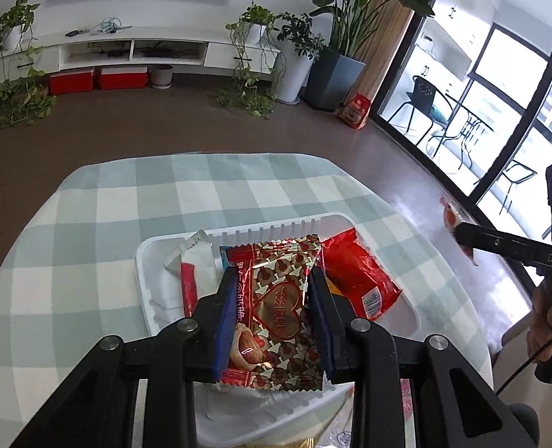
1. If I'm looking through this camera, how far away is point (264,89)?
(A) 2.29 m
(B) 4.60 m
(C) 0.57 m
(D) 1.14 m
A
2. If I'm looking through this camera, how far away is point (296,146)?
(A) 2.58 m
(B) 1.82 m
B
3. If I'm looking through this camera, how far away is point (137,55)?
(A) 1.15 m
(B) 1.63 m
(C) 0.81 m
B
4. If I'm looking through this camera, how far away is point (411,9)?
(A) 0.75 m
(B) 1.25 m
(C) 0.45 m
B
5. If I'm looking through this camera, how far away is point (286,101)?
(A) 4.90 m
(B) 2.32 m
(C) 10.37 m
B
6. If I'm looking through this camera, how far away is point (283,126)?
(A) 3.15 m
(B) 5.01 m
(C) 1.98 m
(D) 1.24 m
C
